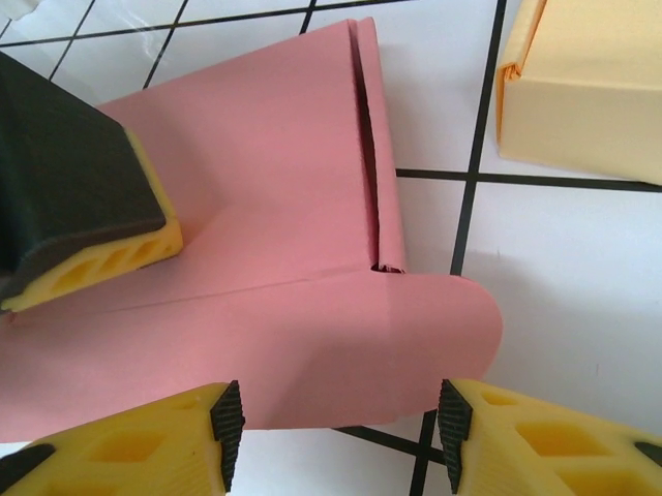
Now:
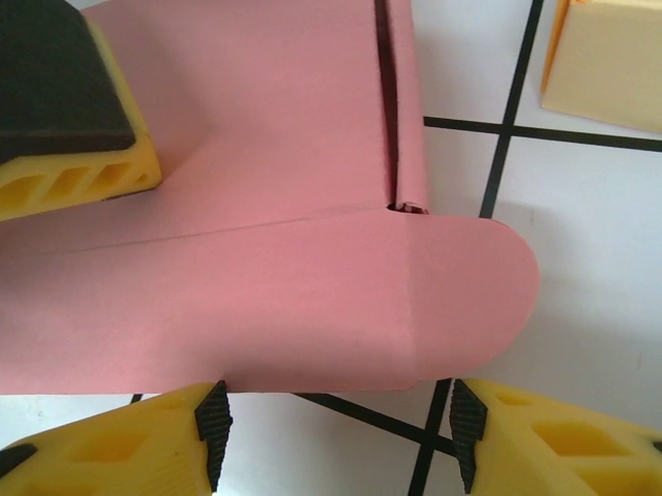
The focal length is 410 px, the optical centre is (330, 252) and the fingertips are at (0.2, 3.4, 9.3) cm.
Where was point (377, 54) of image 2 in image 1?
[353, 124]
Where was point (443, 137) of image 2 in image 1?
[416, 187]
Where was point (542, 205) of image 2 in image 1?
[506, 250]
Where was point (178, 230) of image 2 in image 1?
[196, 292]
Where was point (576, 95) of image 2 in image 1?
[526, 146]
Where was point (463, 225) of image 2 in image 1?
[436, 283]
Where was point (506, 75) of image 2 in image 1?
[468, 128]
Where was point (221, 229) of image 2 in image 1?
[233, 290]
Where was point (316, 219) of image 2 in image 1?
[312, 280]
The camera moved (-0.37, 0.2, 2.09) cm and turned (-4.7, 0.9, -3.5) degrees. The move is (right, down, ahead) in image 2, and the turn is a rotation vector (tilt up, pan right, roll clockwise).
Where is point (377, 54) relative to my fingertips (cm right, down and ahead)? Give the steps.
Match in image 1: (353, 124)
Lens distortion: small
Corrected for the turn = (353, 124) rotated by (4.7, -0.9, 3.5) degrees = (356, 88)
Shift in y = 88 − 54 = 34 px
Pixels from centre = 88 − 252 = -164 px
Depth = (focal length × move down − pixels from centre × move ahead) ÷ shift = (410 × 0.2 − (-164) × 2.09) ÷ 34 = (82 − (-342.76)) ÷ 34 = 424.76 ÷ 34 = 12.5 cm
Right of the camera = (x − centre x) × depth ÷ focal length = (377 − 330) × 12.5 ÷ 410 = 1.4 cm
Down from the camera = (y − centre y) × depth ÷ focal length = (54 − 252) × 12.5 ÷ 410 = -6.0 cm
From the fingertips = (right, down, depth) − fingertips = (1.4, -6.0, 12.5) − (0.2, 3.4, 9.3) = (1.2, -9.4, 3.2) cm
Would closing now pinch that exact spot? no
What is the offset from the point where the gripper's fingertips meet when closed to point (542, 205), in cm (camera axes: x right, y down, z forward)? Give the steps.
Match in image 1: (506, 250)
Lens distortion: small
Corrected for the turn = (506, 250) rotated by (4.7, -0.9, 3.5) degrees = (500, 227)
Shift in x = 500 − 542 = -42 px
Pixels from centre = 500 − 330 = 170 px
Depth = (focal length × move right − pixels from centre × move ahead) ÷ shift = (410 × (-0.37) − 170 × 2.09) ÷ (-42) = (-151.7 − 355.3) ÷ (-42) = -507 ÷ (-42) = 12.1 cm
Right of the camera = (x − centre x) × depth ÷ focal length = (542 − 330) × 12.1 ÷ 410 = 6.3 cm
Down from the camera = (y − centre y) × depth ÷ focal length = (205 − 252) × 12.1 ÷ 410 = -1.4 cm
From the fingertips = (right, down, depth) − fingertips = (6.3, -1.4, 12.1) − (0.2, 3.4, 9.3) = (6.1, -4.8, 2.8) cm
Would closing now pinch that exact spot? no
